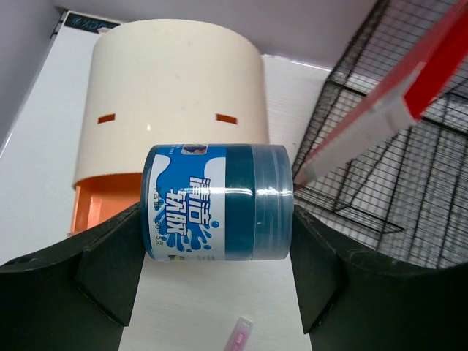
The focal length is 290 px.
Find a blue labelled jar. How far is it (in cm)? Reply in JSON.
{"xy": [218, 201], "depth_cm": 12.3}
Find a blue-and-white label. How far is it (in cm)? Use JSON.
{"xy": [187, 178], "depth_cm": 12.5}
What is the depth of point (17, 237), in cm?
47.8
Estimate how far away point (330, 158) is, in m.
0.32
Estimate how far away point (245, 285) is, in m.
0.47
